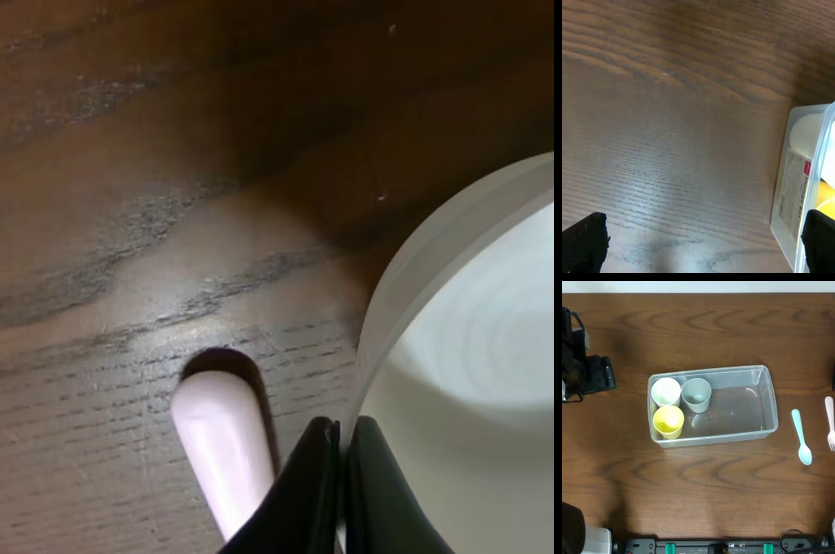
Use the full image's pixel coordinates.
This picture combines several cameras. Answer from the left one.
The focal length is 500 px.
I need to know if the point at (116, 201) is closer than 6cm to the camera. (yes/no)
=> no
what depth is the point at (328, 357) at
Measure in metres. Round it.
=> 0.13
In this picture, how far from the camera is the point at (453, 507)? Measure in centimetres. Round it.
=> 12
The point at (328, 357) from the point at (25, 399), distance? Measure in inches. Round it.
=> 3
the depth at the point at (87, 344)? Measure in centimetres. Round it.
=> 13
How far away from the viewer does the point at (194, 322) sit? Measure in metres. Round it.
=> 0.13
